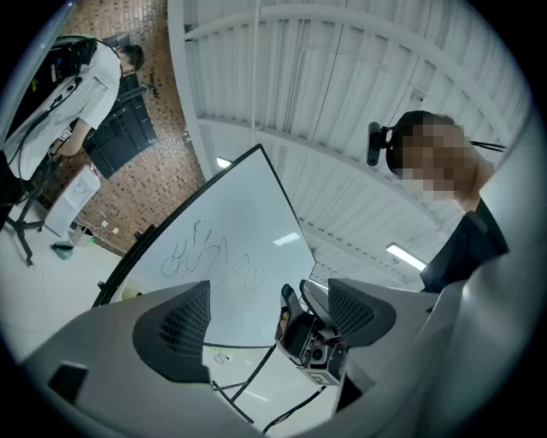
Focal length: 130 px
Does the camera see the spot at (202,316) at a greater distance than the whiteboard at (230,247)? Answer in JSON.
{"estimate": false}

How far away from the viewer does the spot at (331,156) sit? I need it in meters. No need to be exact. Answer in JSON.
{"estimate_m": 1.39}

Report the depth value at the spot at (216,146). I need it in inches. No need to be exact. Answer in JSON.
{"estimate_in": 95}

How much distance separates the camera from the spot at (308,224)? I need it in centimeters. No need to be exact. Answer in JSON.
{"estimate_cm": 293}

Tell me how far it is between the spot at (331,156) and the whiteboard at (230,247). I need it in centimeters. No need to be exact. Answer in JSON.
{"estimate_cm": 152}

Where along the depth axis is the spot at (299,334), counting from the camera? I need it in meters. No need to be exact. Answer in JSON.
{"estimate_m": 0.17}

